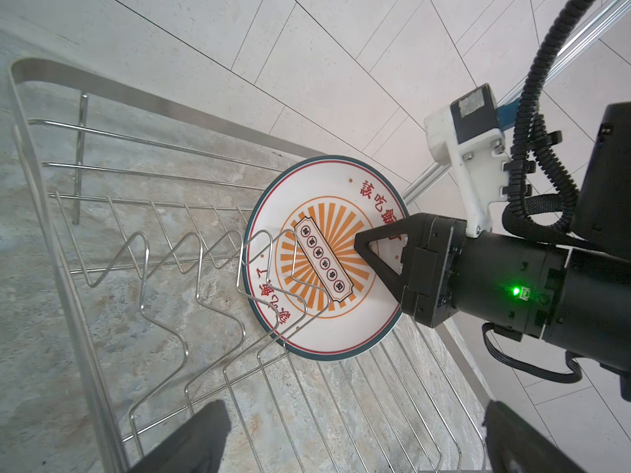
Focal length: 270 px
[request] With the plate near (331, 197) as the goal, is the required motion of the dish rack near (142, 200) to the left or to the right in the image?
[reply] right
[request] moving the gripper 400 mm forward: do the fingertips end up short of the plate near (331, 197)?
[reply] no
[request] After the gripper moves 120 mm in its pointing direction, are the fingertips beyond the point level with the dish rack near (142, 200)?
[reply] no
